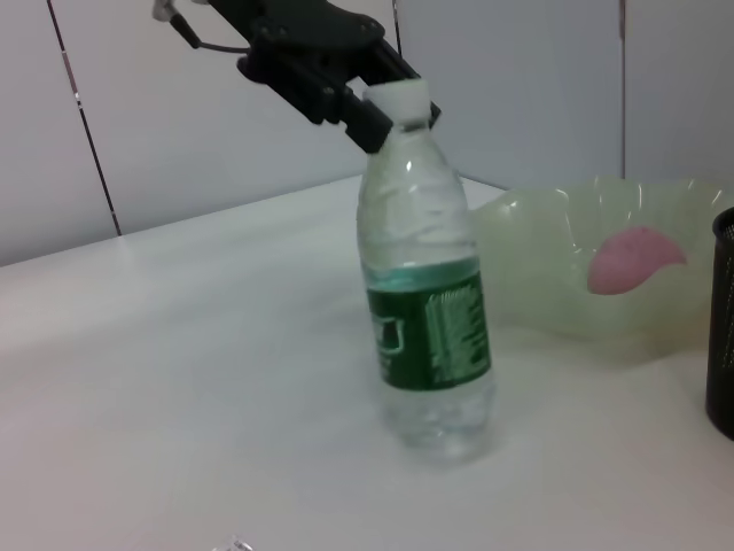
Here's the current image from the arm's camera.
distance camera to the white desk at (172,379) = 19 inches
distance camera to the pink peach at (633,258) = 18 inches
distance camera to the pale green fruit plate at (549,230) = 23 inches
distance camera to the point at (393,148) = 13 inches
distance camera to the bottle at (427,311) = 13 inches
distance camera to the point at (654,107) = 22 inches
